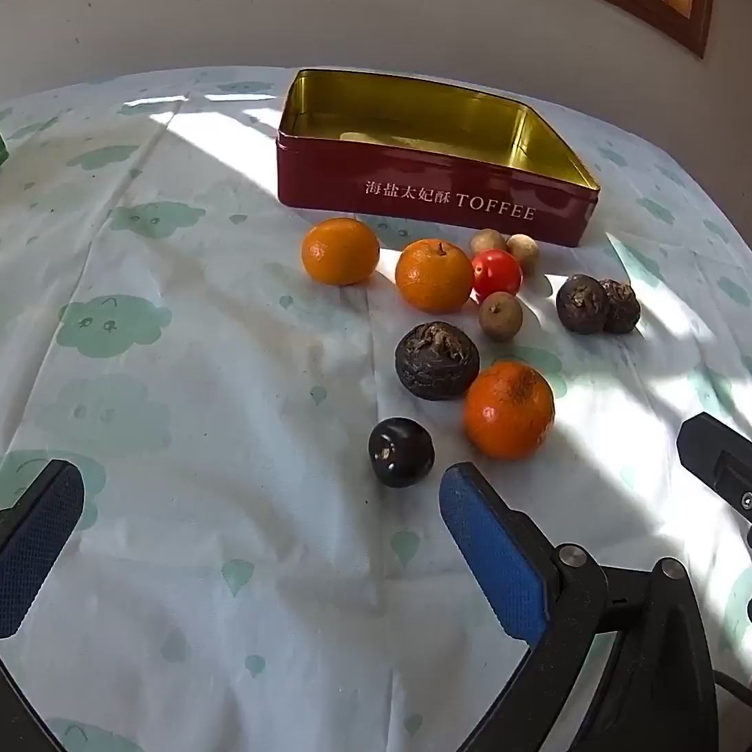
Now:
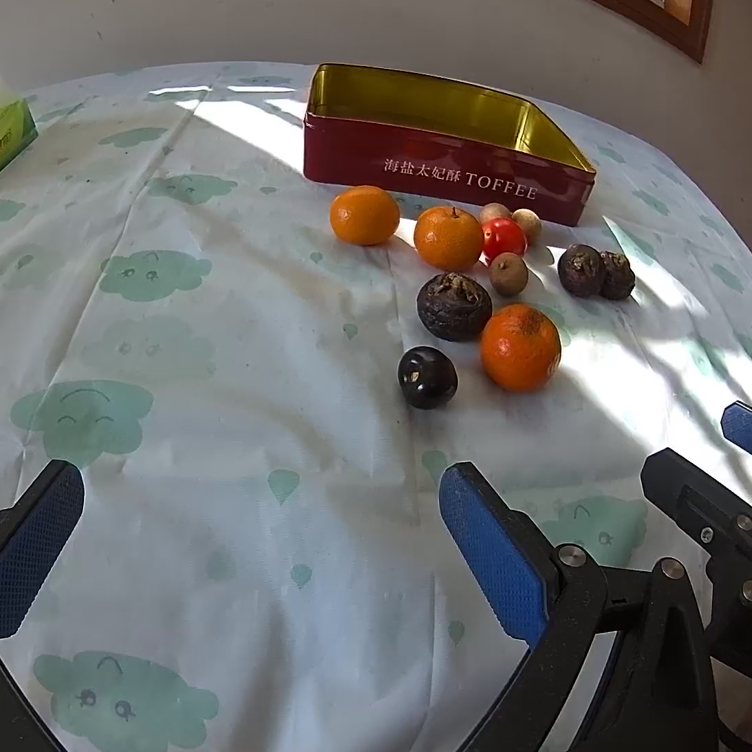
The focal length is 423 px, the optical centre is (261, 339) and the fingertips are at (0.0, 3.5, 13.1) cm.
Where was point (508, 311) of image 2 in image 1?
[496, 371]
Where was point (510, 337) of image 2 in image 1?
[497, 406]
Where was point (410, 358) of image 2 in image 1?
[382, 432]
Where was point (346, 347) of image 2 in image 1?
[313, 414]
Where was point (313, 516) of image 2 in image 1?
[267, 609]
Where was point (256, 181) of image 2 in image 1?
[225, 208]
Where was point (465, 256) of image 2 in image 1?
[452, 298]
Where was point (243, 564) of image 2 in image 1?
[198, 648]
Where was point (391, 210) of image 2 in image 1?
[370, 246]
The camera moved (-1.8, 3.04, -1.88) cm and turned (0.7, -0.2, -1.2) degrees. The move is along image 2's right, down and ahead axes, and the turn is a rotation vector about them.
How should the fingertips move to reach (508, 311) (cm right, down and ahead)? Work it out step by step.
Match in image 1: (496, 371)
Lens distortion: too large to triangulate
Estimated depth: about 17.2 cm
Right of the camera: about 11.4 cm
Down from the camera: about -1.3 cm
Offset = (right, down, depth) - fingertips = (11.4, -1.3, 17.2) - (0.0, 3.5, 13.1) = (11.4, -4.8, 4.1) cm
Would the fingertips close on that exact spot? no
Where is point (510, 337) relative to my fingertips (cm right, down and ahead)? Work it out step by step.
Match in image 1: (497, 406)
Lens distortion: too large to triangulate
Estimated depth: about 16.4 cm
Right of the camera: about 11.0 cm
Down from the camera: about -0.1 cm
Offset = (right, down, depth) - fingertips = (11.0, -0.1, 16.4) - (0.0, 3.5, 13.1) = (11.0, -3.6, 3.3) cm
Would the fingertips close on that exact spot? no
